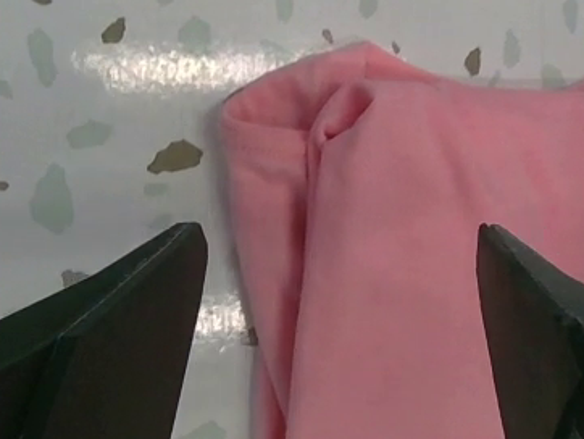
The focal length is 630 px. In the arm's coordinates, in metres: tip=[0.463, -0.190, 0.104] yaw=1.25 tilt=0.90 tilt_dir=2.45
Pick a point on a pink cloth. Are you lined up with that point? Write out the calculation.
Pink cloth: pixel (460, 271)
Spot straight below the gripper: (249, 194)
Offset right in the image ~ 0.082 m
Offset up in the image ~ -0.033 m
Image right, in the arm's axes = (cos(yaw), sin(yaw)) = (cos(1.25), sin(1.25)) = (0.315, 0.949)
Image up, in the arm's axes = (-sin(yaw), cos(yaw)) = (-0.949, 0.315)
Move = offset right * image right + offset up * image up = 0.082 * (0.315, 0.949) + (-0.033) * (-0.949, 0.315) = (0.057, 0.067) m
Goal = tip + move = (0.463, -0.190) + (0.057, 0.067) = (0.520, -0.123) m
Distance to move = sqrt(0.057**2 + 0.067**2) = 0.088 m
Lined up (within 0.02 m)? 0.088 >= 0.02, so no
